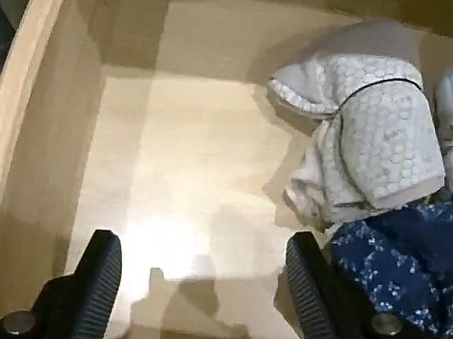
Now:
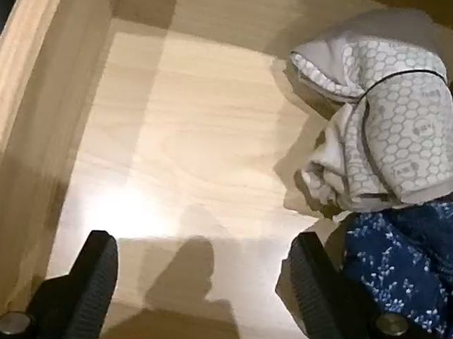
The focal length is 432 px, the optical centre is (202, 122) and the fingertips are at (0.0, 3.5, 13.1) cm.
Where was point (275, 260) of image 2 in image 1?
[271, 275]
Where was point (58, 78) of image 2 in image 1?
[50, 125]
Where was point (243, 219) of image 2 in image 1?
[238, 238]
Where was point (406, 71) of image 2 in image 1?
[375, 82]
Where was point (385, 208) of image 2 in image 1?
[366, 215]
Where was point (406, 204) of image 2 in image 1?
[382, 209]
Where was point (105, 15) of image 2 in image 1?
[94, 62]
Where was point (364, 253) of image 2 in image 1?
[346, 260]
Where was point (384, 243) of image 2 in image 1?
[367, 249]
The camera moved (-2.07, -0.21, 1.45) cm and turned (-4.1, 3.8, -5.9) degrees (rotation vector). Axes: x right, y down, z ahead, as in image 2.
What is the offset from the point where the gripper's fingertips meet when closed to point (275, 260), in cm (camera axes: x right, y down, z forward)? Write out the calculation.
Same point in image 1: (271, 275)
Lens distortion: small
Without the rotation = (271, 275) rotated by (4.1, -3.8, 5.9) degrees = (227, 245)
Disparity in x = 227 - 275 = -48 px
Pixels from centre = 227 - 202 = 25 px
Depth = (focal length * move right - pixels from centre * move ahead) / disparity = (432 * (-2.07) - 25 * 1.45) / (-48) = (-894.24 - 36.25) / (-48) = -930.49 / (-48) = 19.4 cm
Right of the camera ≈ 3.4 cm
Down from the camera ≈ 6.5 cm
From the fingertips = (right, down, depth) - fingertips = (3.4, 6.5, 19.4) - (0.0, 3.5, 13.1) = (3.4, 3.0, 6.3) cm
Between the fingers? no
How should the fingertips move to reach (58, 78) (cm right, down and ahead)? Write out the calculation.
Same point in image 1: (50, 125)
Lens distortion: small
Without the rotation = (50, 125) rotated by (4.1, -3.8, 5.9) degrees = (19, 76)
Disparity in x = 19 - 58 = -39 px
Pixels from centre = 19 - 202 = -183 px
Depth = (focal length * move right - pixels from centre * move ahead) / disparity = (432 * (-2.07) - (-183) * 1.45) / (-39) = (-894.24 - (-265.35)) / (-39) = -628.89 / (-39) = 16.1 cm
Right of the camera ≈ -5.6 cm
Down from the camera ≈ -1.7 cm
From the fingertips = (right, down, depth) - fingertips = (-5.6, -1.7, 16.1) - (0.0, 3.5, 13.1) = (-5.6, -5.2, 3.0) cm
Between the fingers? no
